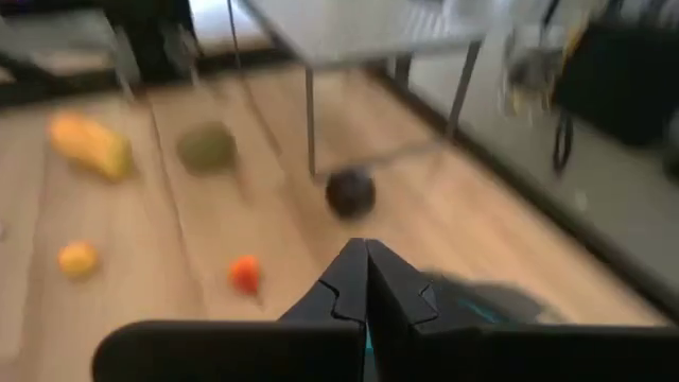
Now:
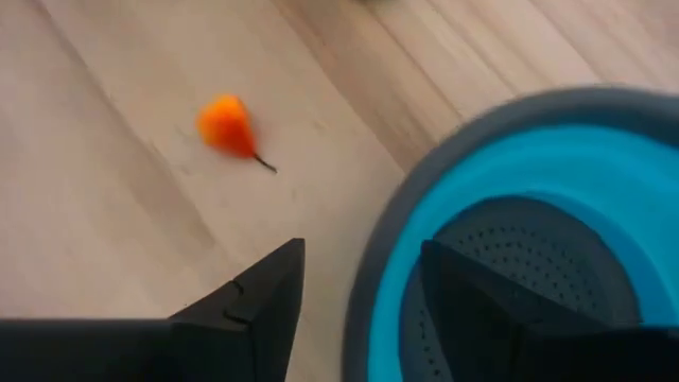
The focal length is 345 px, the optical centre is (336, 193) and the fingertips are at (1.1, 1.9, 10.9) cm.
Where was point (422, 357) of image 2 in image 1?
out of view
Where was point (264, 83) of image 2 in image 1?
[273, 254]
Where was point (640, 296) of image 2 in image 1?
out of view
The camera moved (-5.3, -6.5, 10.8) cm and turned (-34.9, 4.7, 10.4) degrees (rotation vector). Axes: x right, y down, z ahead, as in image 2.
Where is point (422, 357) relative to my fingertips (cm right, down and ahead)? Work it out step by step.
Same point in image 1: out of view, so can't triangulate
Depth by eye: about 17.3 cm
Right of the camera = (x - centre x) * depth / focal length = (422 - 336) * 17.3 / 345 = 4.3 cm
Down from the camera = (y - centre y) * depth / focal length = (357 - 193) * 17.3 / 345 = 8.2 cm
From the fingertips = (right, down, depth) - fingertips = (4.3, 8.2, 17.3) - (1.1, 1.9, 10.9) = (3.2, 6.3, 6.4) cm
Between the fingers? no
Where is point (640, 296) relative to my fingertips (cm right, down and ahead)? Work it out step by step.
Same point in image 1: out of view, so can't triangulate
Depth by eye: about 18.6 cm
Right of the camera: about 16.6 cm
Down from the camera: about 5.7 cm
From the fingertips = (right, down, depth) - fingertips = (16.6, 5.7, 18.6) - (1.1, 1.9, 10.9) = (15.5, 3.8, 7.7) cm
Between the fingers? no
